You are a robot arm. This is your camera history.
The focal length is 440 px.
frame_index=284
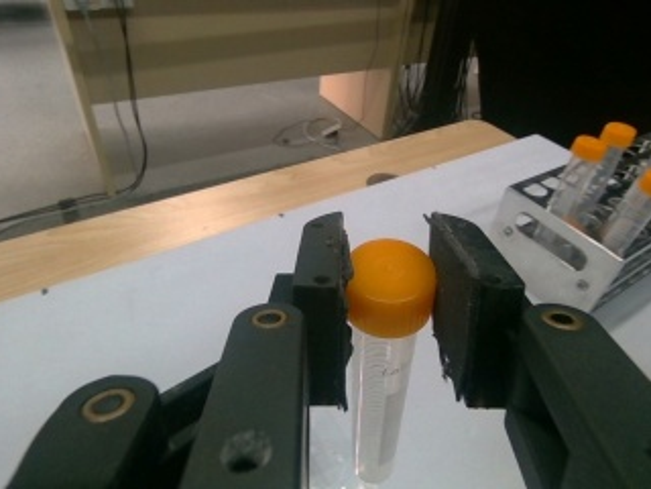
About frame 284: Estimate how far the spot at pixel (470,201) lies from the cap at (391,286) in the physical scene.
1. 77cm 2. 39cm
2
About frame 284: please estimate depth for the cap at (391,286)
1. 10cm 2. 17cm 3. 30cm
1
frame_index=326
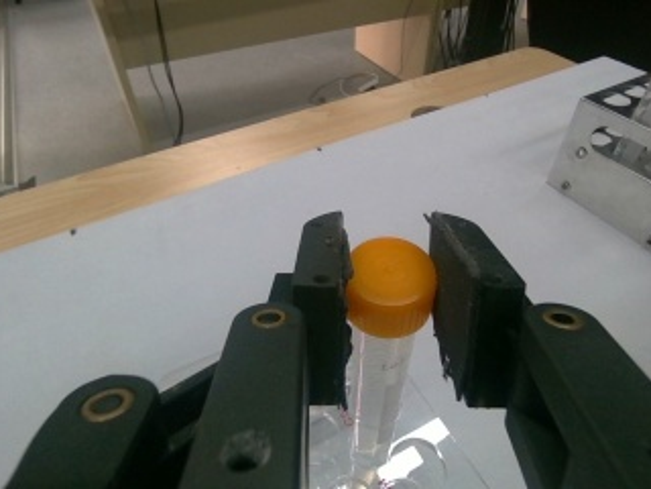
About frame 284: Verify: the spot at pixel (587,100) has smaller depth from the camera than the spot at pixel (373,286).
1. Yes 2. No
2
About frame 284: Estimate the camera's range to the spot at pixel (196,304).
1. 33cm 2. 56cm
1
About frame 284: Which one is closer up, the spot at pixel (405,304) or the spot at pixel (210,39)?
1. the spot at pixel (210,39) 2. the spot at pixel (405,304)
2
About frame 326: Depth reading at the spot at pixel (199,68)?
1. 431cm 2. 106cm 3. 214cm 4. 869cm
3
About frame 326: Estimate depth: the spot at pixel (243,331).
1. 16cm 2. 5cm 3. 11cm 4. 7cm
4
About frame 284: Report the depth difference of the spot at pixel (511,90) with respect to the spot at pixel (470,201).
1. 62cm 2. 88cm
2
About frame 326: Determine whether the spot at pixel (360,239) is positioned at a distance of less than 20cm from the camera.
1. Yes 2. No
2
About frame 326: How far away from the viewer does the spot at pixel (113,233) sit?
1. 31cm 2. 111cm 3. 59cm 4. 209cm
1
